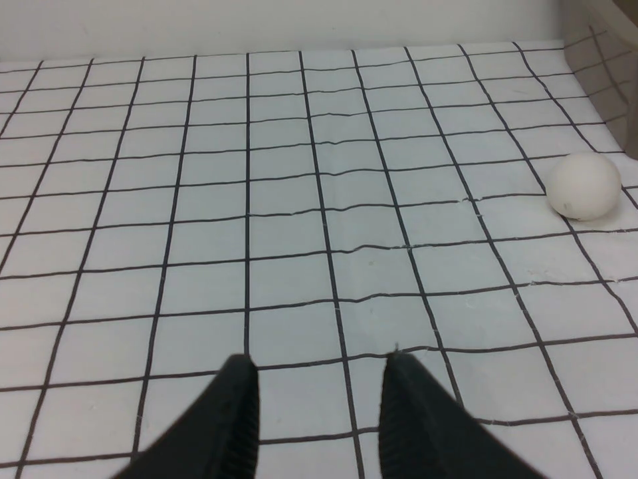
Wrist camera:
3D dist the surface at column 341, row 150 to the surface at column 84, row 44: 286 mm
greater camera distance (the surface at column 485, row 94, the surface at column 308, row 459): The surface at column 485, row 94
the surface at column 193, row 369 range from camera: 289 mm
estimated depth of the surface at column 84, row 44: 553 mm
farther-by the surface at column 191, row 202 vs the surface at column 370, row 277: 57 mm
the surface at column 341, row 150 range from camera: 432 mm
